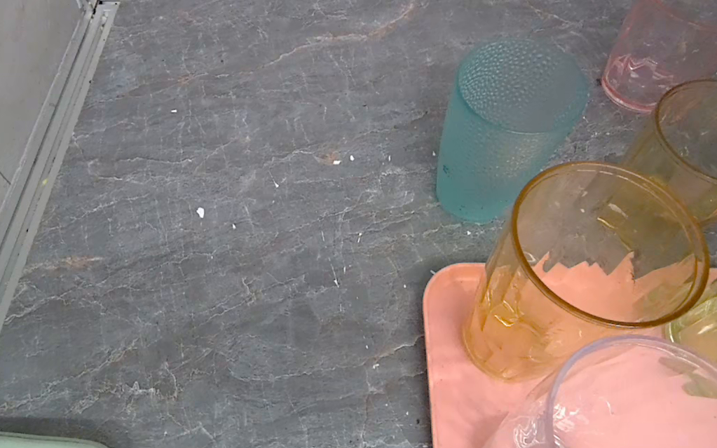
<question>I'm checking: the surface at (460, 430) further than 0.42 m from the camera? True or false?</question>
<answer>false</answer>
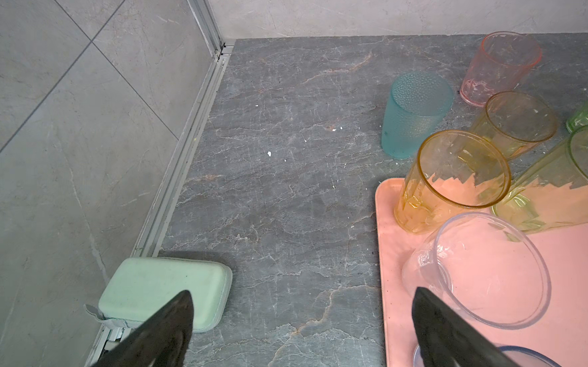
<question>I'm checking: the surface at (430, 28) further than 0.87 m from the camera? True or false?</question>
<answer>false</answer>
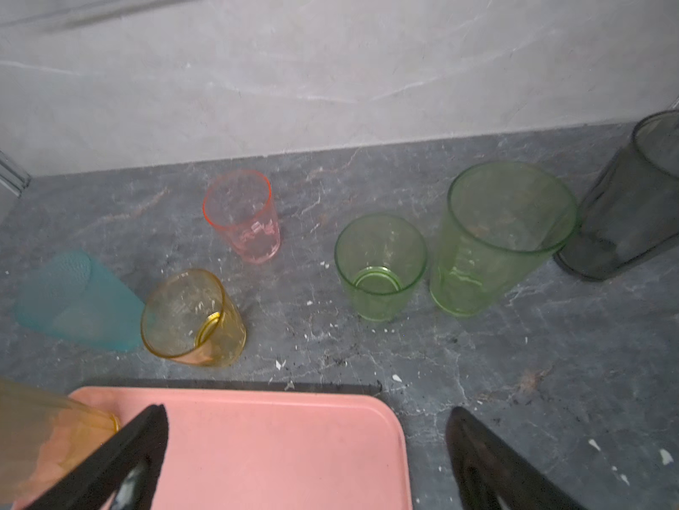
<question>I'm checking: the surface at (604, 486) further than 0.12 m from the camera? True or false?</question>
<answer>true</answer>
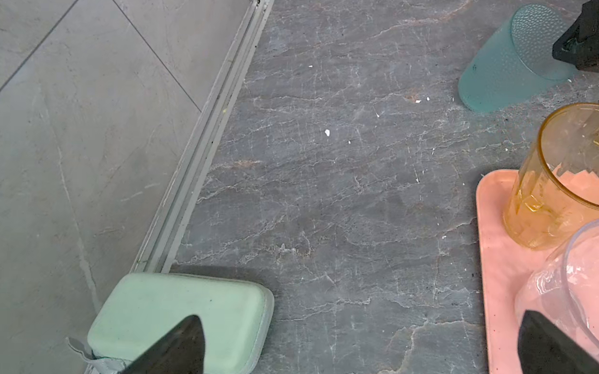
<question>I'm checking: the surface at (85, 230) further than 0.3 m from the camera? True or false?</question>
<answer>true</answer>
